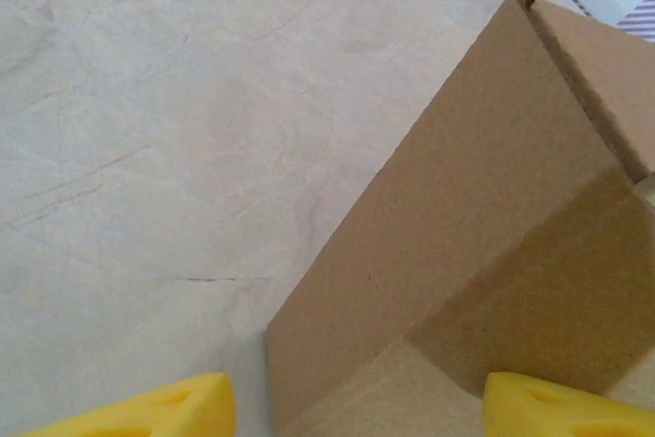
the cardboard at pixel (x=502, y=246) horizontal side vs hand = right
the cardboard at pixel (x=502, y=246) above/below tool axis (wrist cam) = 0.036 metres up
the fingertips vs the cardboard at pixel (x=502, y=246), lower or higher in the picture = lower
